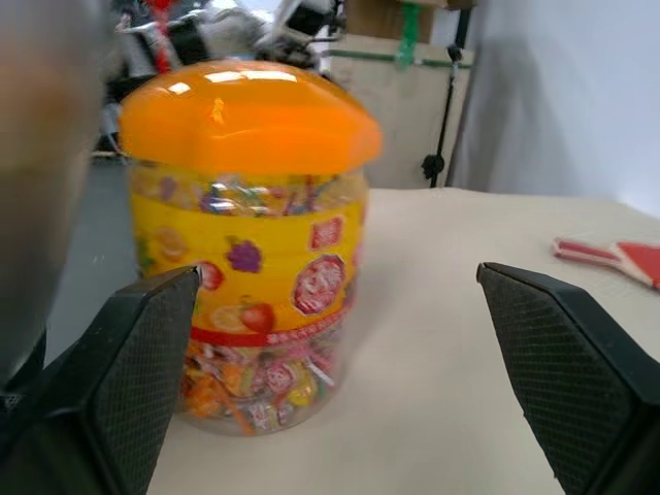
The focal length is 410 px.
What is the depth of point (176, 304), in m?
0.08
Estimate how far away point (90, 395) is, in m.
0.05
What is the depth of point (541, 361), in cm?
7.5
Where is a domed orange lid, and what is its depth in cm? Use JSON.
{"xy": [228, 116], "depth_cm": 17.5}
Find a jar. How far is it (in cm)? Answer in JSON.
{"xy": [245, 150], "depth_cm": 17.3}
